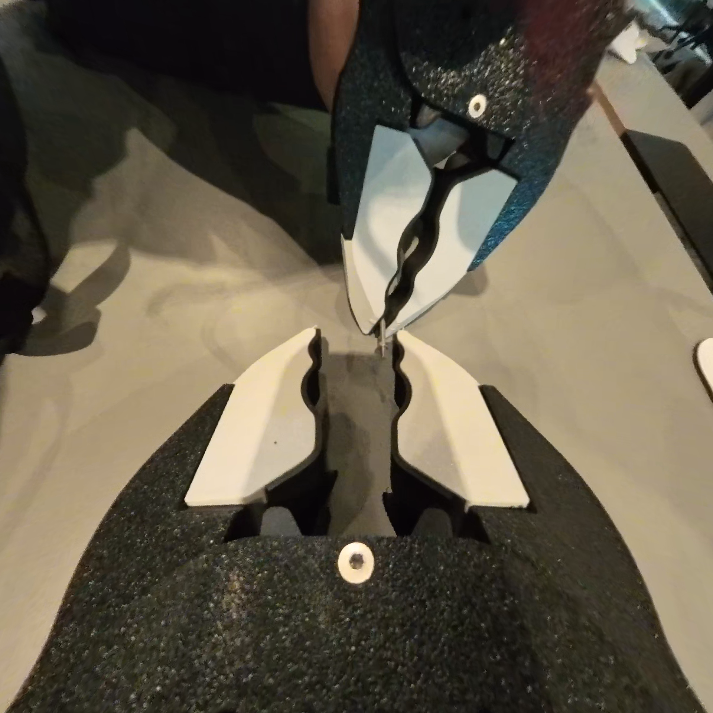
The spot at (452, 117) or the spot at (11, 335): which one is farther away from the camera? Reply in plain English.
It's the spot at (11, 335).
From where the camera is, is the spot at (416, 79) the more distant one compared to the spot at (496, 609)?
yes
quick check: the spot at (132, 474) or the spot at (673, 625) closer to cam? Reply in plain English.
The spot at (132, 474), it seems.
